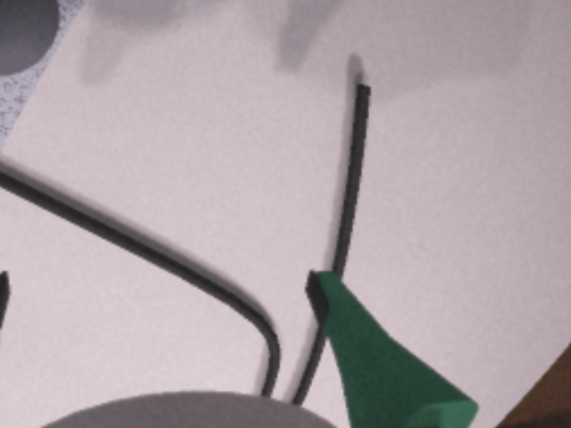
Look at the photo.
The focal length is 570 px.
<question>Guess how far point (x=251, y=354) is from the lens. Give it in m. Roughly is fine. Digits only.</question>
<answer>0.28</answer>
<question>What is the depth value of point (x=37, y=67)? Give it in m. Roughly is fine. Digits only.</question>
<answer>0.19</answer>
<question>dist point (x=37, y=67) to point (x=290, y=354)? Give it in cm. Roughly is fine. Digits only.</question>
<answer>18</answer>
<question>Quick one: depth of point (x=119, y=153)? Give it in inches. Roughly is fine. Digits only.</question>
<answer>9</answer>
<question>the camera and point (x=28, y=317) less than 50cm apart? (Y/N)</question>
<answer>Y</answer>
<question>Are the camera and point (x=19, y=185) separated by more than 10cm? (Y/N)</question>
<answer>Y</answer>
